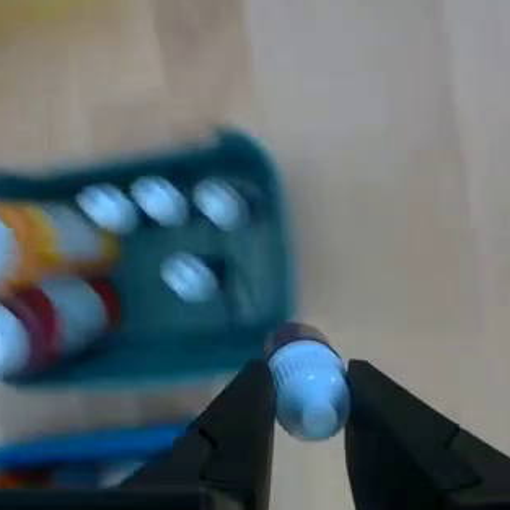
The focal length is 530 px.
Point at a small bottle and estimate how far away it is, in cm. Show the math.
Location: (10, 334)
Endpoints: (8, 299), (25, 370)
Size in pixels = √((25 − 8)² + (370 − 299)²) = 73 px
True size ≈ 3.0 cm
Distance = focal length × true size ÷ size in pixels = 530 × 3.0 ÷ 73 = 21.8 cm
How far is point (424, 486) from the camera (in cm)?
6.2
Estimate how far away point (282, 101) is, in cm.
26.0
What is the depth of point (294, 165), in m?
0.263
